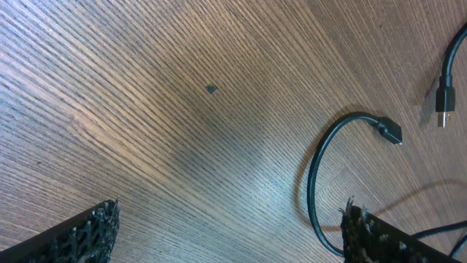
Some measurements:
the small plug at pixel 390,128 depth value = 185 millimetres
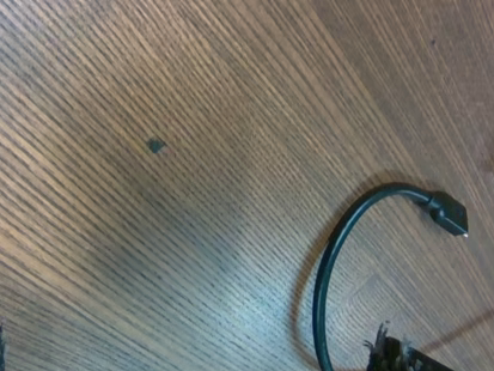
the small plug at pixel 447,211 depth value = 184 millimetres
